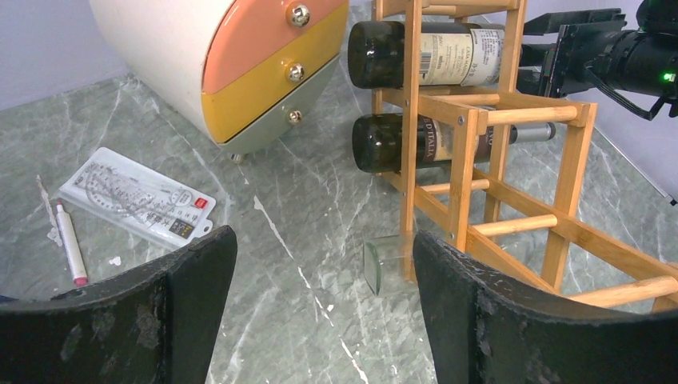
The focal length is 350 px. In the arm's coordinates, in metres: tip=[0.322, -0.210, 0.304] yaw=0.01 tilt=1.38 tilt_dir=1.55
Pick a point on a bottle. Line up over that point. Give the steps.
Bottle: pixel (377, 128)
Where the gripper would land: (292, 323)
Gap right in the image ≈ 0.081 m
Gap up in the image ≈ 0.210 m
Image right, in the arm's axes = (cos(yaw), sin(yaw)) = (cos(0.01), sin(0.01)) = (1.000, 0.010)
Image up, in the arm's axes = (-sin(yaw), cos(yaw)) = (-0.010, 1.000)
Move = gap right * image right + gap up * image up = 0.081 * (1.000, 0.010) + 0.210 * (-0.010, 1.000) = (0.079, 0.211) m
Target = tip + move = (0.322, -0.210) + (0.079, 0.211) = (0.401, 0.001) m
Distance to move = sqrt(0.079^2 + 0.211^2) = 0.225 m
Lined up to begin with (within 0.02 m)? 0.225 >= 0.02, so no
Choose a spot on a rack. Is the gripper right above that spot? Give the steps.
Rack: pixel (445, 103)
Where the gripper would land: (292, 323)
Gap right in the image ≈ 0.116 m
Gap up in the image ≈ 0.165 m
Image right, in the arm's axes = (cos(yaw), sin(yaw)) = (cos(0.01), sin(0.01)) = (1.000, 0.010)
Image up, in the arm's axes = (-sin(yaw), cos(yaw)) = (-0.010, 1.000)
Move = gap right * image right + gap up * image up = 0.116 * (1.000, 0.010) + 0.165 * (-0.010, 1.000) = (0.114, 0.166) m
Target = tip + move = (0.322, -0.210) + (0.114, 0.166) = (0.436, -0.044) m
Distance to move = sqrt(0.114^2 + 0.166^2) = 0.201 m
Lined up (within 0.02 m)? 0.201 >= 0.02, so no
